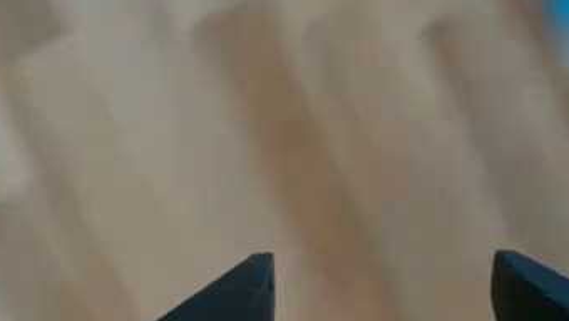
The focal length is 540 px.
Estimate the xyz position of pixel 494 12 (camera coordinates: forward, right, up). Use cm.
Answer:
(24.5, 9.8, 6.9)

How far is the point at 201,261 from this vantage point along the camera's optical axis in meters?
0.25

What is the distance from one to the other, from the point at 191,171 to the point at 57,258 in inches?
2.81

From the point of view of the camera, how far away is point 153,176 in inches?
9.74

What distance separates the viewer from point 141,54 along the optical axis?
0.803 ft

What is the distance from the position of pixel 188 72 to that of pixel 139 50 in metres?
0.02

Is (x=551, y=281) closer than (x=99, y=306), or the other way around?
(x=551, y=281)

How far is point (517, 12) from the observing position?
0.806ft

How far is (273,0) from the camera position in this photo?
0.24 metres

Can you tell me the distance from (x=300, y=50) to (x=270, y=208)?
0.07 meters

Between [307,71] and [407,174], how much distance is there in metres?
0.07

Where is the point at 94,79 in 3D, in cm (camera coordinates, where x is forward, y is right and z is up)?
(24.5, -8.1, 3.5)

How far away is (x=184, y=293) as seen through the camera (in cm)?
25.1

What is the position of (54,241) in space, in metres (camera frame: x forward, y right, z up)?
(0.250, -0.101, -0.036)

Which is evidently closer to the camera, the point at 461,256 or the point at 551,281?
the point at 551,281

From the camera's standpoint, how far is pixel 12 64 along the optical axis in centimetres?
24.5

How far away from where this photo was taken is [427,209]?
9.89 inches

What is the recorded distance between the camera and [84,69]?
0.24m

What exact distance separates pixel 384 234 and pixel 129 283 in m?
0.12

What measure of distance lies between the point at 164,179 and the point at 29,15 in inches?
3.52
